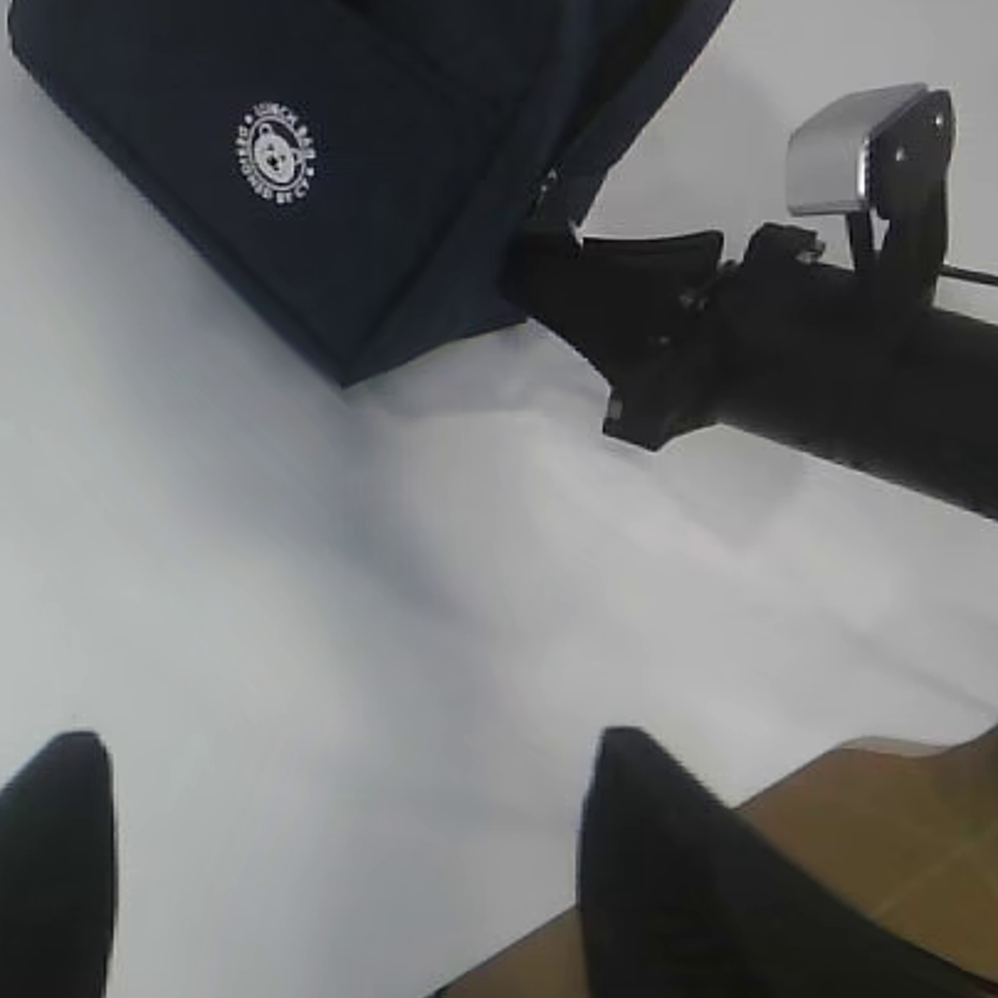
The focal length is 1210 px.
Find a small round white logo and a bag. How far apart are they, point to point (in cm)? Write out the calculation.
Small round white logo: pixel (275, 151), depth ≈ 40.7 cm
Bag: pixel (354, 117), depth ≈ 37.5 cm
Difference in the image plane ≈ 2.6 cm
Depth difference = 40.7 − 37.5 = 3.2 cm
Total distance = √(difference in the image plane² + depth difference²) = √(2.6² + 3.2²) = 4.1 cm
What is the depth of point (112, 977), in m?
0.36
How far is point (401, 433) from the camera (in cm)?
47.9
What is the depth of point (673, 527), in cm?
49.8
